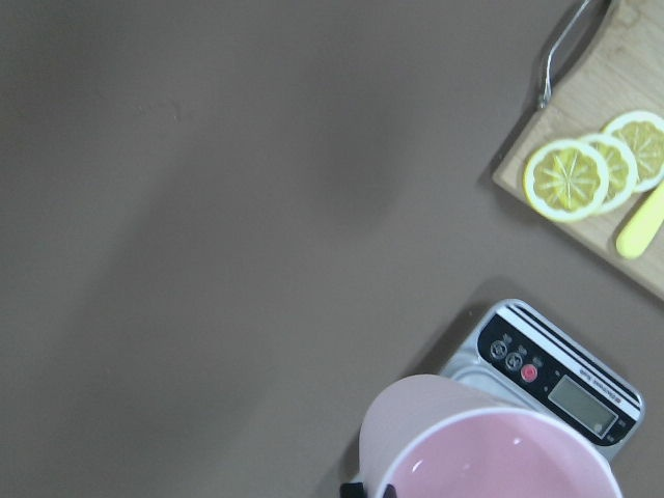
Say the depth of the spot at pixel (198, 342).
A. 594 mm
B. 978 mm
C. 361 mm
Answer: C. 361 mm
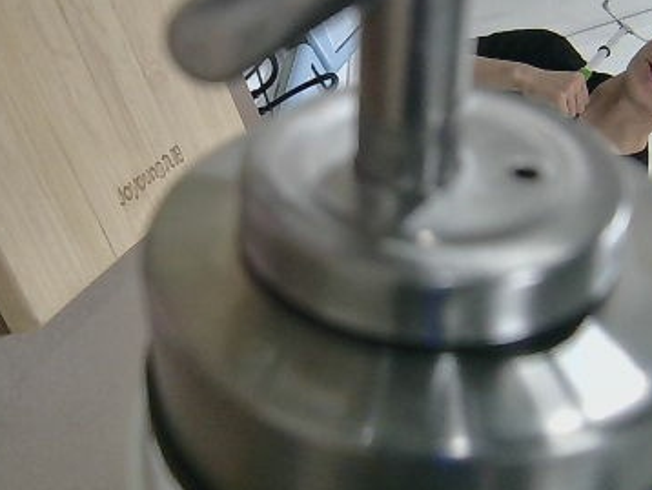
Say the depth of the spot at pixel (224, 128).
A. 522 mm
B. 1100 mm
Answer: A. 522 mm
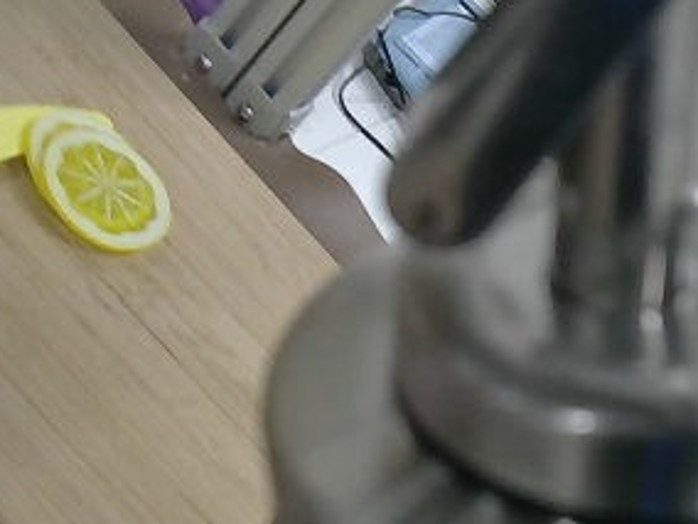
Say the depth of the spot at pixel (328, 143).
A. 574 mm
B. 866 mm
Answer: B. 866 mm
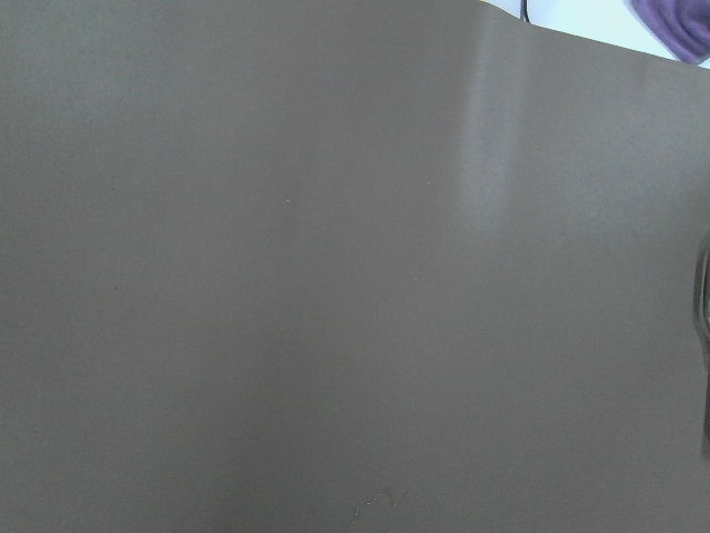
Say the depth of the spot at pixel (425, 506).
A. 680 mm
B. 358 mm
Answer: B. 358 mm
